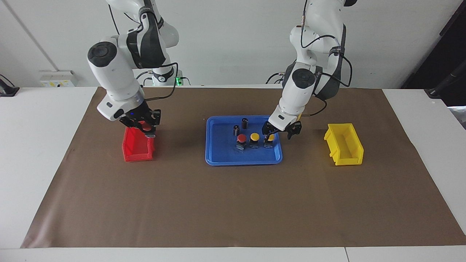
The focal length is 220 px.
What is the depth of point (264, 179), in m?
0.93
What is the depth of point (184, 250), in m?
0.77
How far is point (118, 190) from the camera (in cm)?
89.3
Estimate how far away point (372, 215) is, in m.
0.85
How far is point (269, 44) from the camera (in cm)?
175.4
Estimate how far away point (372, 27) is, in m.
1.67
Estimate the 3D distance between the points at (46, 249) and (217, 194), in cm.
61.2
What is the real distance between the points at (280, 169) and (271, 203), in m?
0.15
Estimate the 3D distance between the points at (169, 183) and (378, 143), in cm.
96.6
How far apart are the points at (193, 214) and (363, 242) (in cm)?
62.4
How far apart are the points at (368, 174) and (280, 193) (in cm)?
39.6
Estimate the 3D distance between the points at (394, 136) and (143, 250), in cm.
118.9
